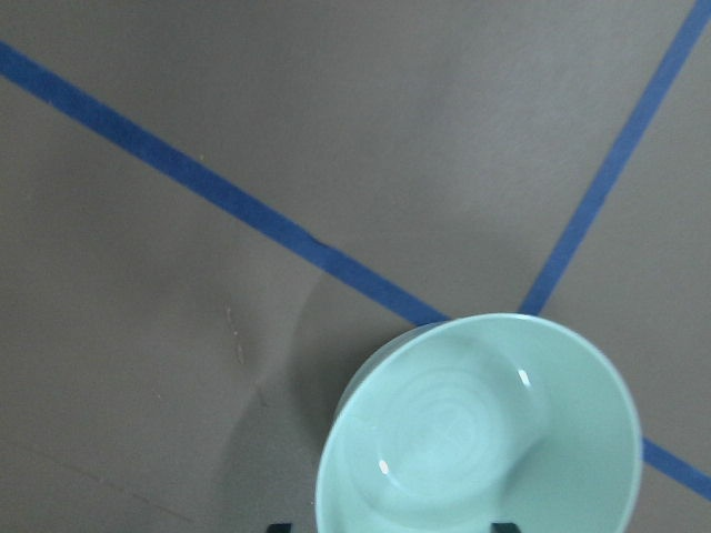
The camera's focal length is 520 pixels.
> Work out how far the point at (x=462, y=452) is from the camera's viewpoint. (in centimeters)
22 cm.
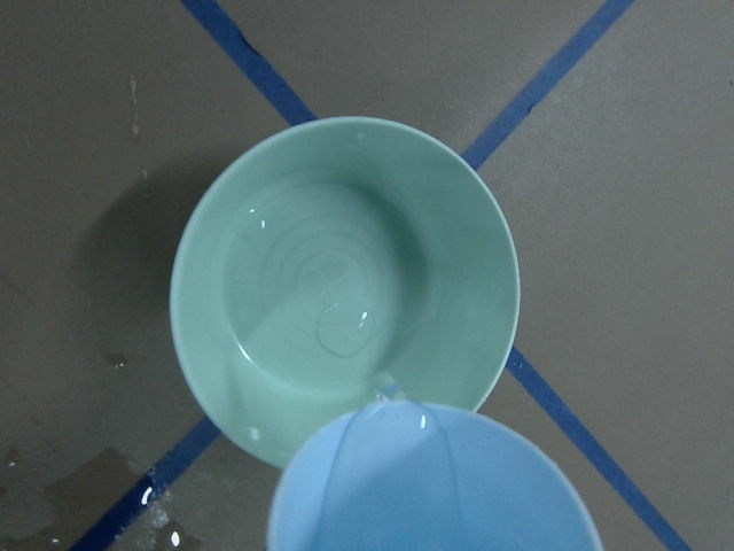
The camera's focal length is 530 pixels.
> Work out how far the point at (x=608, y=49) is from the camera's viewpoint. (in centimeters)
25 cm.
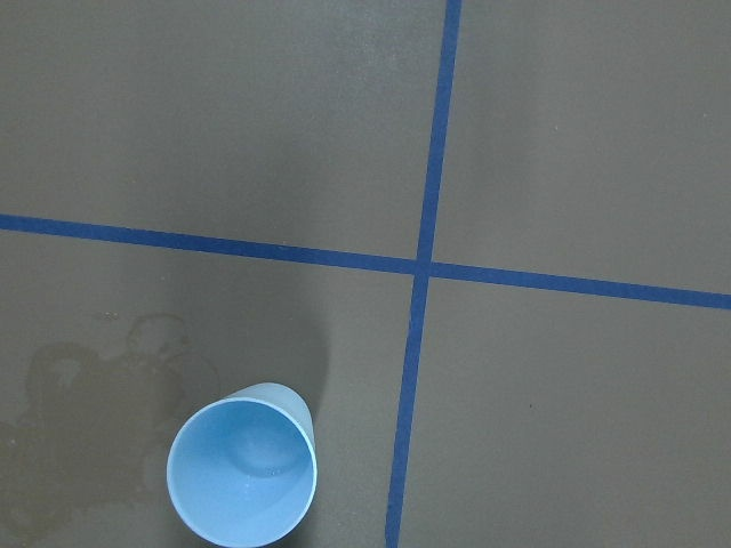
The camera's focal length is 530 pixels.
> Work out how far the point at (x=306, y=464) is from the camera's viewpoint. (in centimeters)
32 cm.
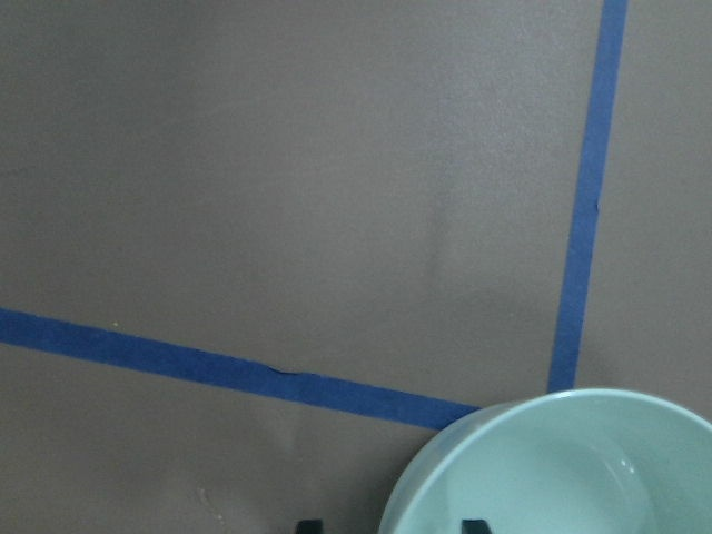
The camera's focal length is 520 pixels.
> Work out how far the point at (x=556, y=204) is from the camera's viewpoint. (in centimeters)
18 cm.
